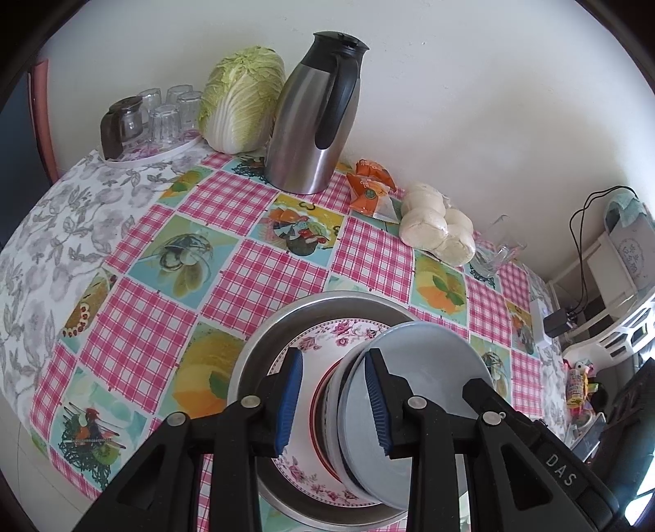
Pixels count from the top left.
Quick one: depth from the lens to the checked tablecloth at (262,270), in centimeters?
About 30.6 cm.
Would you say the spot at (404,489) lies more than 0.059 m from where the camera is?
yes
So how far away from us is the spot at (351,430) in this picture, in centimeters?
12.1 cm from the camera.
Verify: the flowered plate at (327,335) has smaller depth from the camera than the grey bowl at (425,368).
no
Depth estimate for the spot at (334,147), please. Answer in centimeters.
About 35.4 cm from the camera.
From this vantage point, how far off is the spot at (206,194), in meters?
About 0.338 m from the camera.
